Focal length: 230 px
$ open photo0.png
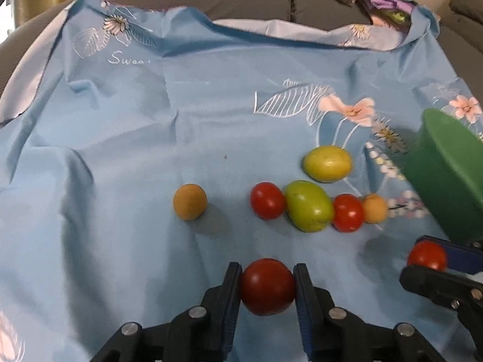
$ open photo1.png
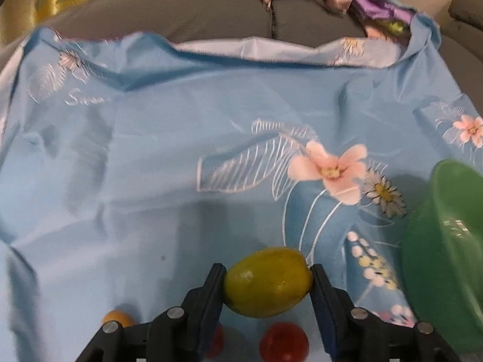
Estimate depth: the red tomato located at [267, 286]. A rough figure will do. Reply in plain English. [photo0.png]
That's 4 inches.
